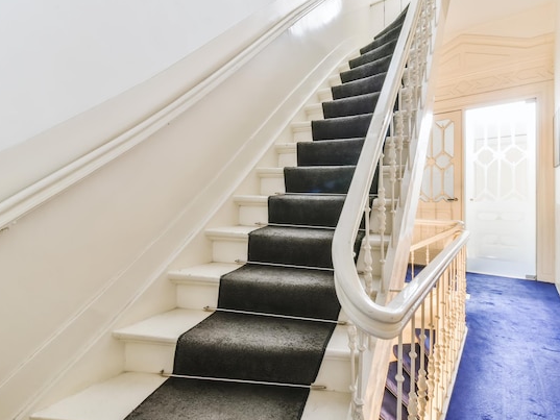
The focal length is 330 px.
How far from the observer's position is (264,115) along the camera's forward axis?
2379mm

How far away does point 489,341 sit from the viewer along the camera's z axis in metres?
2.56

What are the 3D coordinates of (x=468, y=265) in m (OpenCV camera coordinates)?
(2.76, 0.81, 4.81)

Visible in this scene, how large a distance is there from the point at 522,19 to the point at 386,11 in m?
1.68

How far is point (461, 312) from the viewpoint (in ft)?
8.08

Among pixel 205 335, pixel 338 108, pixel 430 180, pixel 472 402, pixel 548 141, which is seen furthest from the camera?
pixel 430 180

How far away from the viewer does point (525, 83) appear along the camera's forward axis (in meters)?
4.17

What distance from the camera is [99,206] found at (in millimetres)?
1255

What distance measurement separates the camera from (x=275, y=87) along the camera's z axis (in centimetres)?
248

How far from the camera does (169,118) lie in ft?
4.60

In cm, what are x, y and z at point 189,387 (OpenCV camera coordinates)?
(-34, 66, 121)

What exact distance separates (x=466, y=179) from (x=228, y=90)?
4.05 meters

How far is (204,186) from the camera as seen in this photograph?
1857 mm

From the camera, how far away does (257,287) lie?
4.88 feet

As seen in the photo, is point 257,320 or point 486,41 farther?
point 486,41

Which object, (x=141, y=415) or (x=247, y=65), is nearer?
(x=141, y=415)

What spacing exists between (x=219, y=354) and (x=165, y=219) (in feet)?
2.30

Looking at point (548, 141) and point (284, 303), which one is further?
point (548, 141)

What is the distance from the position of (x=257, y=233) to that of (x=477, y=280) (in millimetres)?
3786

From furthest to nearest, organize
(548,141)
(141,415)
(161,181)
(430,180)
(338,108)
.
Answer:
(430,180) → (548,141) → (338,108) → (161,181) → (141,415)

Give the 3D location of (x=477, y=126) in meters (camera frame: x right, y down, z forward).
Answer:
(2.80, -1.18, 4.68)

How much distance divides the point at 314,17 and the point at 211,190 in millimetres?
2140

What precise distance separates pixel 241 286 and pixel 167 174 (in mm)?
641
